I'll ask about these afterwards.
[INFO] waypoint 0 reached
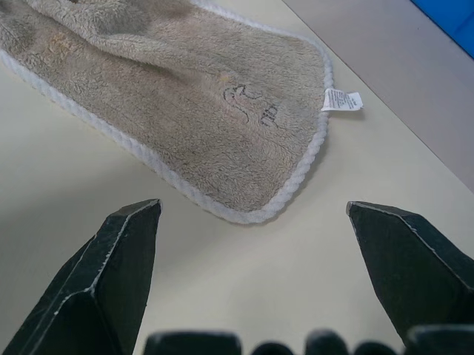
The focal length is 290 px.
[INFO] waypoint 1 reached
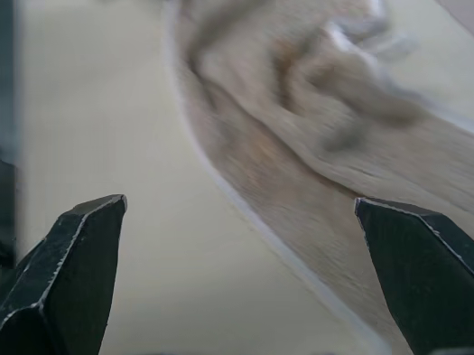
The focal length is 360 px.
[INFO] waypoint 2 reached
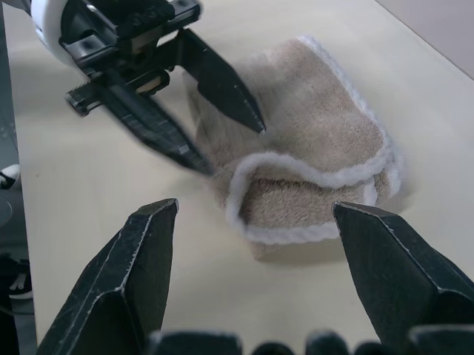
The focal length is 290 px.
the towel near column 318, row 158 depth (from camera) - 191 mm
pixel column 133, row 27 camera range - 131 mm
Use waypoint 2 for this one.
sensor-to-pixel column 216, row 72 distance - 170 mm
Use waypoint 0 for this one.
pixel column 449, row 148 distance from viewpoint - 265 mm
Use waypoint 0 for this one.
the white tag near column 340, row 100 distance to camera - 258 mm
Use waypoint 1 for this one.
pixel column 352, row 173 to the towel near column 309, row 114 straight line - 49 mm
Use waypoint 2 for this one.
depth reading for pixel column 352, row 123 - 206 mm
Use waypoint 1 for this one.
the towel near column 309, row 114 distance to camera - 242 mm
